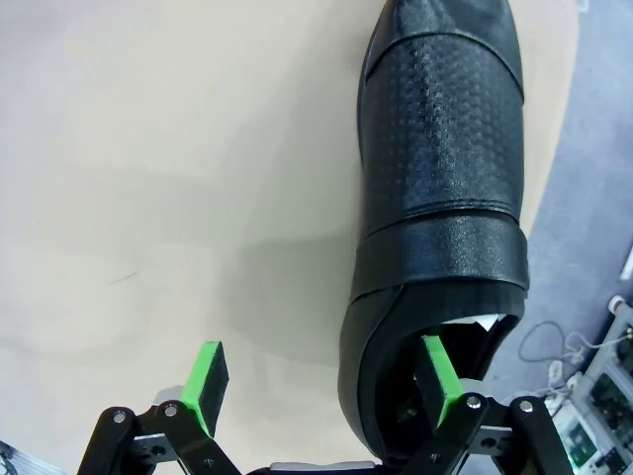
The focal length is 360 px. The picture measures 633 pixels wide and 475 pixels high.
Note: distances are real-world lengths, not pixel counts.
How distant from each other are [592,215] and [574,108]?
0.456 metres

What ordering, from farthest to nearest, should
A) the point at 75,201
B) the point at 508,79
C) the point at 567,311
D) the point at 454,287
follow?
the point at 567,311
the point at 75,201
the point at 508,79
the point at 454,287

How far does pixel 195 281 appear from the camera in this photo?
0.212 m

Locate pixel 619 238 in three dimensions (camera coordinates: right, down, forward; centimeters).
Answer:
(137.7, -2.5, 121.4)

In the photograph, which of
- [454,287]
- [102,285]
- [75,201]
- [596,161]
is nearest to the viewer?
[454,287]

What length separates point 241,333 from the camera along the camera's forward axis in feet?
0.751

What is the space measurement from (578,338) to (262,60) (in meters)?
1.911

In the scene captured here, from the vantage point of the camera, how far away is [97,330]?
22.6cm

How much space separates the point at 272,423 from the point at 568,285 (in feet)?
4.985

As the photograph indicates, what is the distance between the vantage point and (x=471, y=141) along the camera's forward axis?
123 millimetres

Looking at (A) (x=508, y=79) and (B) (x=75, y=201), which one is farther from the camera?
(B) (x=75, y=201)

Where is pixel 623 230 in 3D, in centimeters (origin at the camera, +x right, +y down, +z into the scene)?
(139.1, -6.5, 119.8)

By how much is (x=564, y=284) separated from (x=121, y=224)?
161.5 cm

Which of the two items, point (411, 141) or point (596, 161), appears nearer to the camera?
point (411, 141)

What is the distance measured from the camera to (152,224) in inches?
7.73

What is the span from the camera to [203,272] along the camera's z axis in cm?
21.0

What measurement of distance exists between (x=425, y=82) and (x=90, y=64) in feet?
0.582

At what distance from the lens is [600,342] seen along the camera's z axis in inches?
56.96

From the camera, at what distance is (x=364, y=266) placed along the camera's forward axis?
14.4 cm

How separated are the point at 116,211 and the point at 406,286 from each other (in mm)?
170

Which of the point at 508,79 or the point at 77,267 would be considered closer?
the point at 508,79

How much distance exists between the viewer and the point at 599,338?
56.52 inches

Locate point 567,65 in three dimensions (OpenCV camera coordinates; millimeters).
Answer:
(156, -111, 165)
